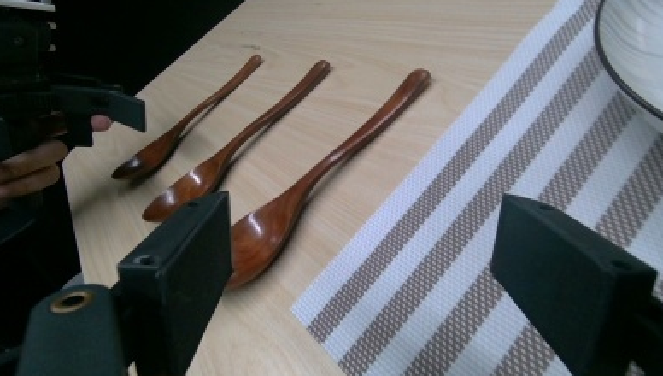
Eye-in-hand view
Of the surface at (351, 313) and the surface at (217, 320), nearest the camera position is the surface at (351, 313).
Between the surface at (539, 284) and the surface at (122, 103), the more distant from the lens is the surface at (122, 103).
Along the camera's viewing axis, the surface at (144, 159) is 34cm out.
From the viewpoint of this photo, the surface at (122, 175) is 33cm away.
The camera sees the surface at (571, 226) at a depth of 8cm.
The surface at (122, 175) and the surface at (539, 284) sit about 34cm from each other.
